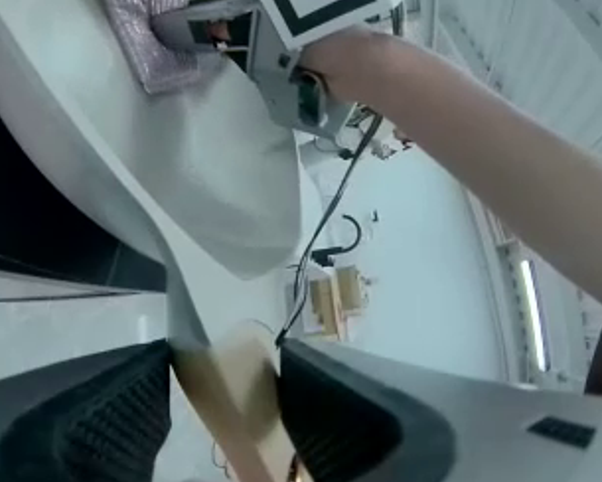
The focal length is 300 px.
- Depth estimate for point (210, 4), please.
- Approx. 163 millimetres
- How much farther into the scene does point (484, 299) lie than point (243, 354)?
- Approx. 3560 millimetres
- Point (135, 34) is how far from the camera?
- Approx. 175 millimetres
- please estimate depth for point (397, 309)
- Approx. 3780 millimetres
- Which of point (460, 226) and point (273, 368) is the camera farther from?
- Point (460, 226)
- What distance is there between point (243, 354) and point (484, 299)?
- Approx. 4313 millimetres
